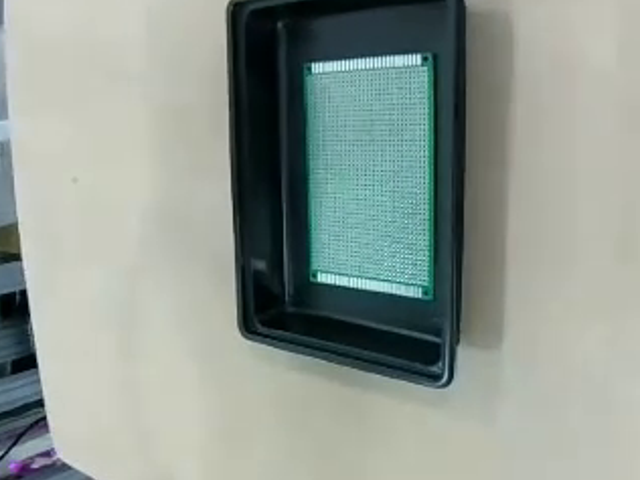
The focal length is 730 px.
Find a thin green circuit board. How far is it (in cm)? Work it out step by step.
Position in the image: (369, 106)
Endpoints: (368, 58), (373, 291)
Size in the image = √((373 - 368)² + (291 - 58)²) = 233 px
True size ≈ 12.0 cm
Depth = focal length × true size / size in the image = 730 × 12.0 / 233 = 37.6 cm
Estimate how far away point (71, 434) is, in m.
0.654
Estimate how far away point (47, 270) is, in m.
0.609
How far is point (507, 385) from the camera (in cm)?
34.0
